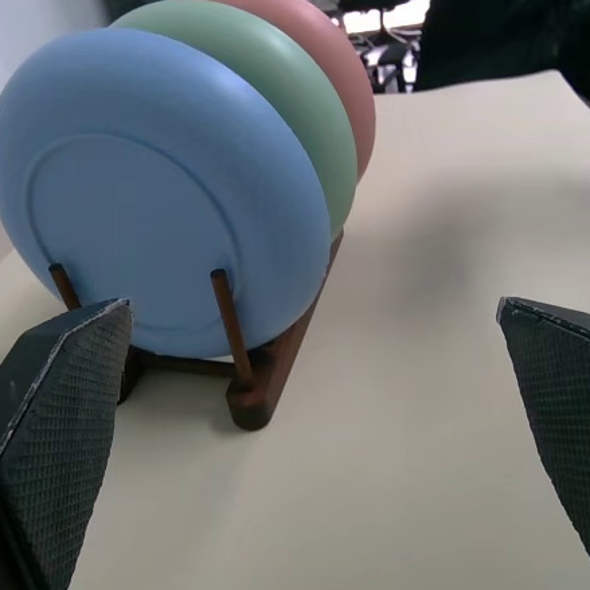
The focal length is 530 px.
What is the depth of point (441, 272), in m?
0.366
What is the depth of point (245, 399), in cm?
27.4
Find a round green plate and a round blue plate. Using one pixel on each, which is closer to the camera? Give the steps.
Round green plate: pixel (300, 92), depth ≈ 26.9 cm
Round blue plate: pixel (160, 194), depth ≈ 23.0 cm
Comparison: 23.0 < 26.9
Answer: round blue plate
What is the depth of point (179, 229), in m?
0.238
